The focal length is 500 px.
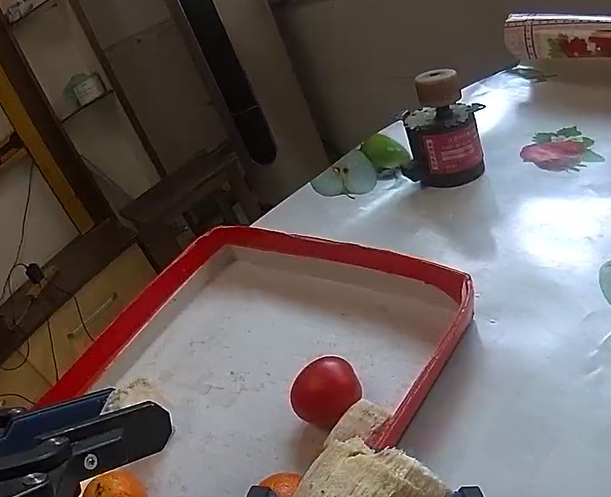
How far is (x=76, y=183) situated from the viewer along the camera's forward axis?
1924mm

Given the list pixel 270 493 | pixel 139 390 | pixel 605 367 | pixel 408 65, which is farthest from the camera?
pixel 408 65

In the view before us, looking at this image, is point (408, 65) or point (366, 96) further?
point (366, 96)

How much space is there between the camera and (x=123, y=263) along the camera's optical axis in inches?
68.82

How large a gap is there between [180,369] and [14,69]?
1.887 meters

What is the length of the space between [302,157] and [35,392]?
141.8cm

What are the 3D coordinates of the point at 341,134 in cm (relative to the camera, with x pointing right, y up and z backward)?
(15.3, 53.2, -226.6)

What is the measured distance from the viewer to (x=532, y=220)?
32.4 centimetres

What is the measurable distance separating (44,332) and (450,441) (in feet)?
5.597

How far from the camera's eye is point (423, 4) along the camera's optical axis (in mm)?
1528

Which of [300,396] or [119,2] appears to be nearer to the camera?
[300,396]

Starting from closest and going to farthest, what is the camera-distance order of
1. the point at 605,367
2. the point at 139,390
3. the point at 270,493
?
the point at 270,493
the point at 605,367
the point at 139,390

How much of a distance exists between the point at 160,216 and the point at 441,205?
1245 mm

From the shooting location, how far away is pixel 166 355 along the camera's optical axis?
12.52 inches

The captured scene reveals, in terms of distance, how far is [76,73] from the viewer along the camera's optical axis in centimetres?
181.7

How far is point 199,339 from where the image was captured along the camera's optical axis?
320mm

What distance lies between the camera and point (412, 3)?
1556mm

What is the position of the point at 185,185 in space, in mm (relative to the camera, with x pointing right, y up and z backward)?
(-391, 217, -1596)

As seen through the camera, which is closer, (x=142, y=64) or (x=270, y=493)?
(x=270, y=493)

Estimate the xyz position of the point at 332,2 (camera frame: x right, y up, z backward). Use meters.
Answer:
(0.076, 0.986, -1.807)

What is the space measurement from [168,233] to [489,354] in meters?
1.381

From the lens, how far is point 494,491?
179mm

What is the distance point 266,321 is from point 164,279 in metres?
0.088
